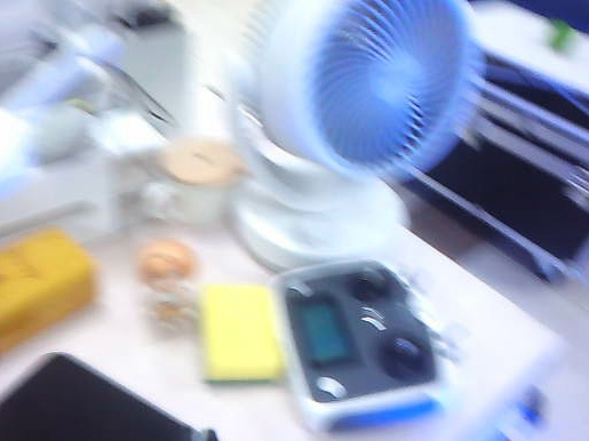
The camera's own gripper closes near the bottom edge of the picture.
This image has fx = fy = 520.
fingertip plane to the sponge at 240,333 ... 32.2cm
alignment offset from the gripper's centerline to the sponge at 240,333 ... 0.2cm left and 24.8cm down
